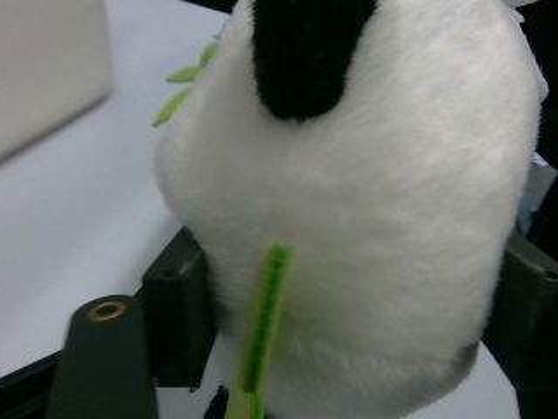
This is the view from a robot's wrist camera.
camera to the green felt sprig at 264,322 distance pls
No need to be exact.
Approximately 7 centimeters
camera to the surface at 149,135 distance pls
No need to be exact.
Approximately 29 centimeters
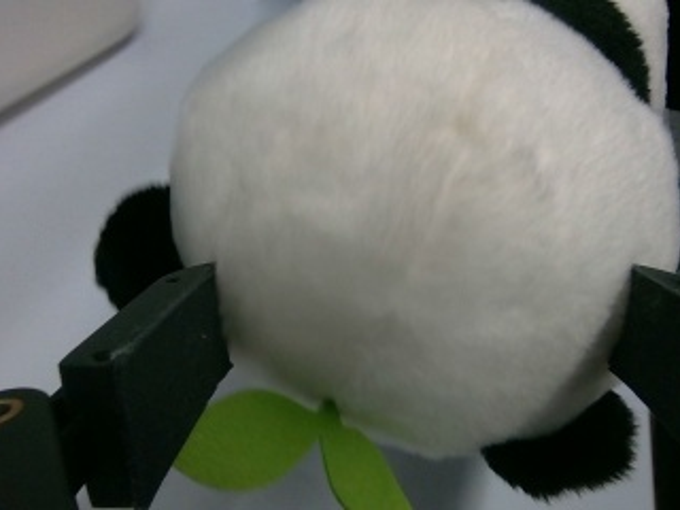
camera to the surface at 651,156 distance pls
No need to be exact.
Approximately 8 centimeters
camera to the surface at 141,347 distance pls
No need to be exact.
Approximately 7 centimeters
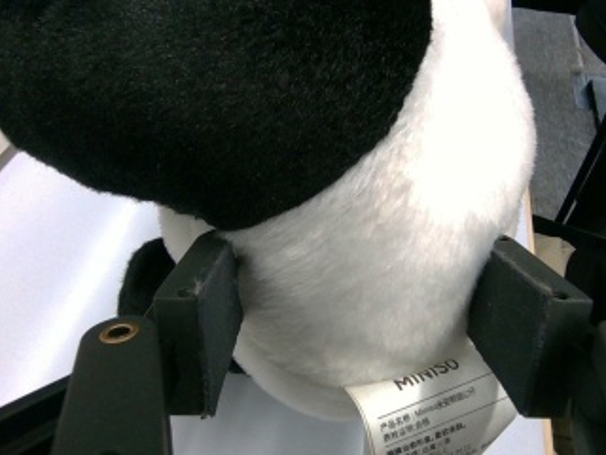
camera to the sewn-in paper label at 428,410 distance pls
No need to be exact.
Approximately 9 centimeters
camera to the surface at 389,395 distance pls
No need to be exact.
Approximately 9 centimeters
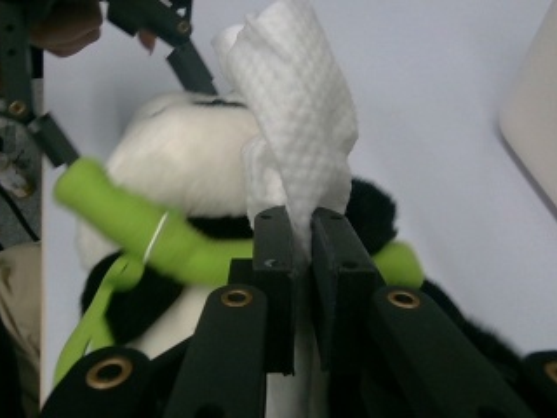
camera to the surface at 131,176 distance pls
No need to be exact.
Approximately 14 centimeters
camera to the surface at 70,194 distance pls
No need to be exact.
Approximately 14 centimeters
